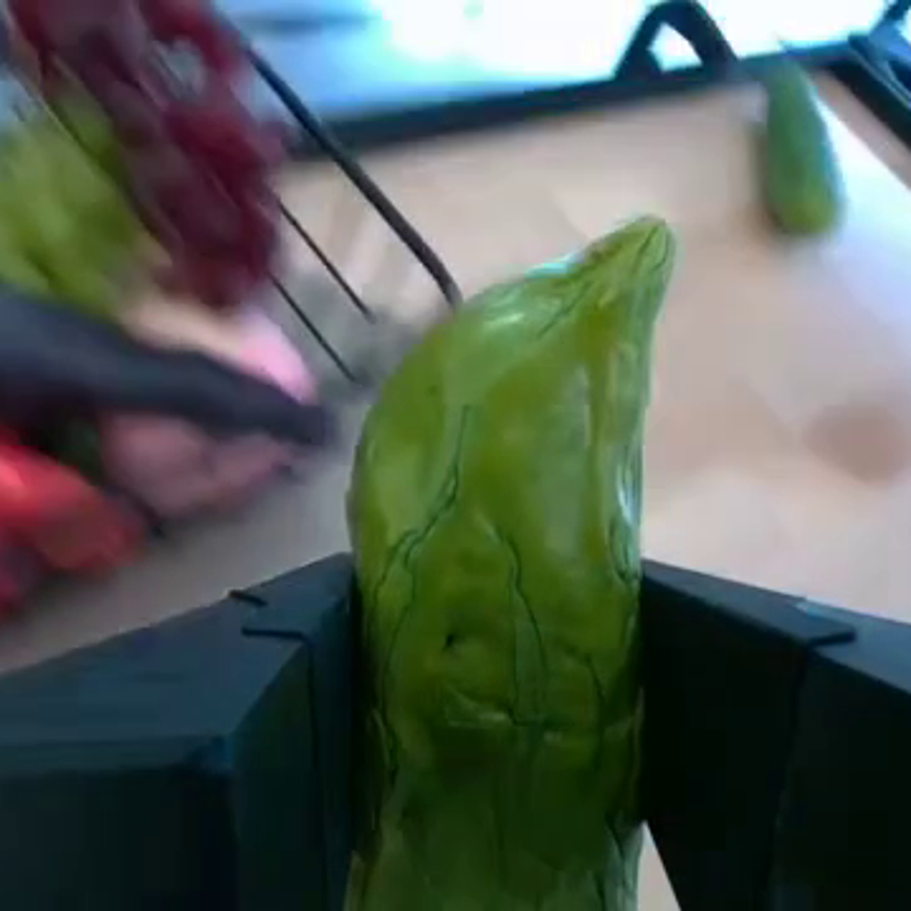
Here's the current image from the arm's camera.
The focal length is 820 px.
Q1. Quick check: width of the cucumber at pixel <798, 153>?
A1. Best guess: 46 mm.

Q2. Report the depth value at the cucumber at pixel <798, 153>.
A2. Close to 532 mm.

